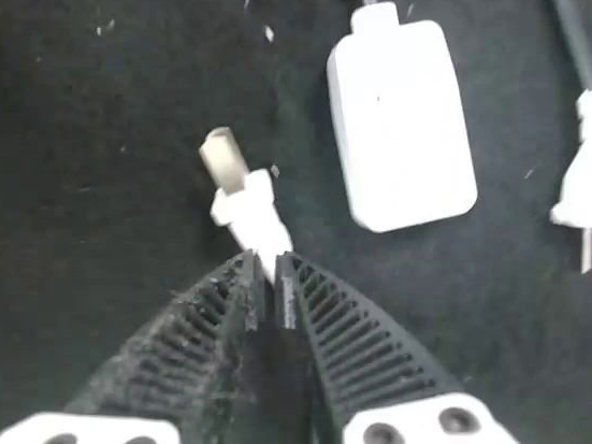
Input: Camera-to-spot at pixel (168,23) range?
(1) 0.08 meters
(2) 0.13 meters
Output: 2
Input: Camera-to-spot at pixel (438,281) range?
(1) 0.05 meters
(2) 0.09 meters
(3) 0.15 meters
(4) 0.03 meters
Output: 3
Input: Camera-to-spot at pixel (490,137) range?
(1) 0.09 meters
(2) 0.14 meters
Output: 2
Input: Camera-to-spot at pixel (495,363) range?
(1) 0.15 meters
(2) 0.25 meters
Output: 1
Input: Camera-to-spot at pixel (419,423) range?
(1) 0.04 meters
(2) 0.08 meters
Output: 2
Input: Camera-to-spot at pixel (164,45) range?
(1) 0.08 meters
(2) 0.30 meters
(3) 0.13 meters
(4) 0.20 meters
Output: 3
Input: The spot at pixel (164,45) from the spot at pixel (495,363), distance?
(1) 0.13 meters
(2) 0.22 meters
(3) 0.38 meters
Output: 1
